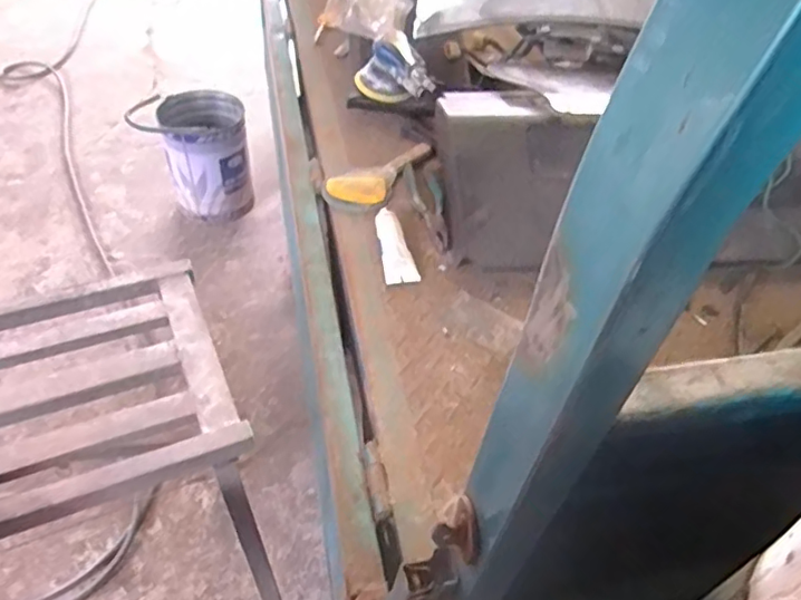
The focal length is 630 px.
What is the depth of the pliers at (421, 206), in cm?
105.8
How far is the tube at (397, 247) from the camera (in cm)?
99.3
